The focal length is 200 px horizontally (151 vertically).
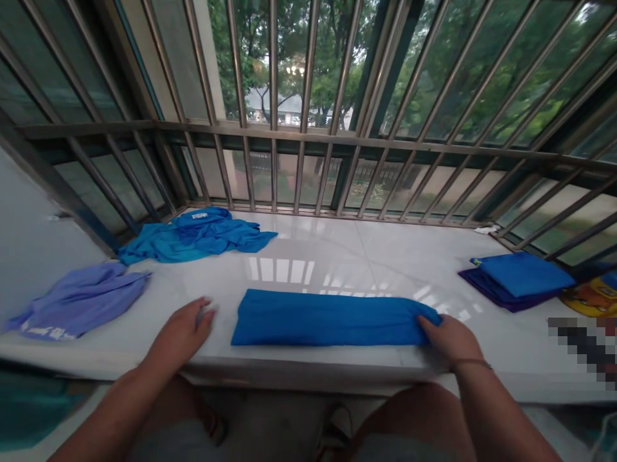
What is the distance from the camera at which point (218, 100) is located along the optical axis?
1725mm

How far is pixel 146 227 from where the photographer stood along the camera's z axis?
70.1 centimetres

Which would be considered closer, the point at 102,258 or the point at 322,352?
the point at 322,352

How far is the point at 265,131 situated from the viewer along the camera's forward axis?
2.150 feet

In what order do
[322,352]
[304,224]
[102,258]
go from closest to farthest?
[322,352] → [102,258] → [304,224]

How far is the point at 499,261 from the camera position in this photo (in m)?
0.66

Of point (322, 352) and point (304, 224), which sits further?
point (304, 224)

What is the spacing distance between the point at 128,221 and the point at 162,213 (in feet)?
0.59

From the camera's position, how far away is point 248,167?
2.494 ft

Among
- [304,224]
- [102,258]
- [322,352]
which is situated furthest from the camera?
[304,224]

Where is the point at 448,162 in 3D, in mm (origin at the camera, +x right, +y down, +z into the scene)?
(545, -355, 765)

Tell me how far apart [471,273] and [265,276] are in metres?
1.18

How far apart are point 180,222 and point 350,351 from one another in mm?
681

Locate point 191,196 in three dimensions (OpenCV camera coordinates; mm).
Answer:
(-572, -227, 964)

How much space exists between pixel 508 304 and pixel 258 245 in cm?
75.4

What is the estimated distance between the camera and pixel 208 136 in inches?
28.90

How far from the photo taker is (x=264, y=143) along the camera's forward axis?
727mm

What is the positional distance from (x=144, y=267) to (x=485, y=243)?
53.53 inches

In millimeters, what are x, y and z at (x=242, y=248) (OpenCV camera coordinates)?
(-228, 79, 685)

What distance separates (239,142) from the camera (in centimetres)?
69.1

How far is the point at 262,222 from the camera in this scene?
98.9cm

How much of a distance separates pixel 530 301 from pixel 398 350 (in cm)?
46.4
